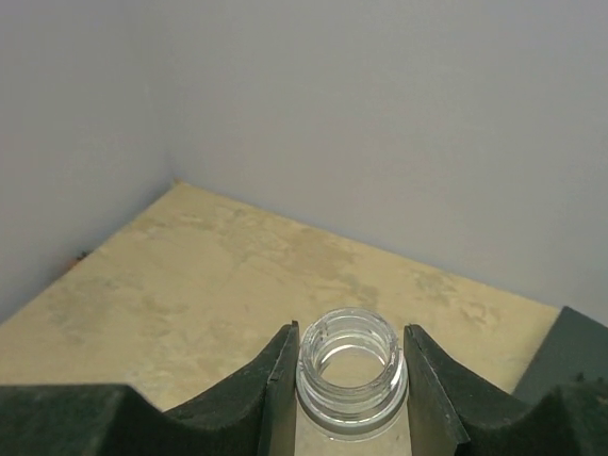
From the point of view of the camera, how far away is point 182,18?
660mm

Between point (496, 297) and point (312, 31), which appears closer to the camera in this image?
point (312, 31)

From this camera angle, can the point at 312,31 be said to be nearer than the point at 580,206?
No

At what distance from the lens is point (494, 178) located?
21.77 inches

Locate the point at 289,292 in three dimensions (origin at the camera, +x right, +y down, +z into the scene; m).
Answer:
(-0.019, 0.093, 0.675)

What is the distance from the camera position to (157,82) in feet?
2.50

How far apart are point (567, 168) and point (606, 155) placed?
0.04 m

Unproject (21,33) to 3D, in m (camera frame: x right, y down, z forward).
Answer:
(-0.340, -0.236, 0.601)

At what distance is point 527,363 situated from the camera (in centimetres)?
55.5

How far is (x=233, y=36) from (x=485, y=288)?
0.50m

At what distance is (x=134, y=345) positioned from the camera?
628 millimetres

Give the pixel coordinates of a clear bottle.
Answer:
(350, 388)

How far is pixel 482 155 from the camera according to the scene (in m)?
0.54

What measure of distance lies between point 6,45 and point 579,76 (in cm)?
65.3

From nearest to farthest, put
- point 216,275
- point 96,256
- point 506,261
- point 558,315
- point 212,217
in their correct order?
point 558,315, point 506,261, point 216,275, point 96,256, point 212,217

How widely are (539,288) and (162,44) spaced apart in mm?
651

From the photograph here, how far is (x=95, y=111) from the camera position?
71.7 centimetres

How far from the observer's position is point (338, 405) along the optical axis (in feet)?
0.43
